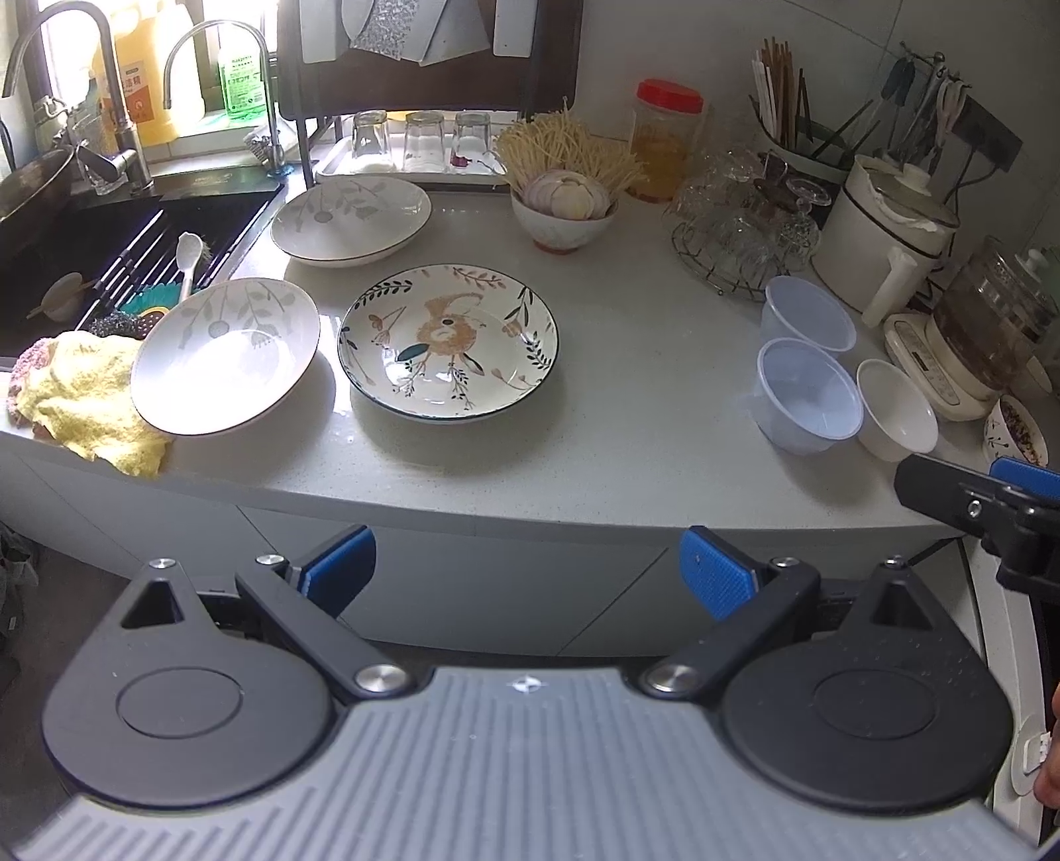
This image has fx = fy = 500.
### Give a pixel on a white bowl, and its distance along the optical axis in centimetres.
(896, 409), 44.3 cm

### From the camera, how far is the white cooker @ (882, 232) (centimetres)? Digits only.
47.4

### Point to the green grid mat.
Green grid mat not visible.

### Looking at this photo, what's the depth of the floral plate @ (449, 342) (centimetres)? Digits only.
42.5

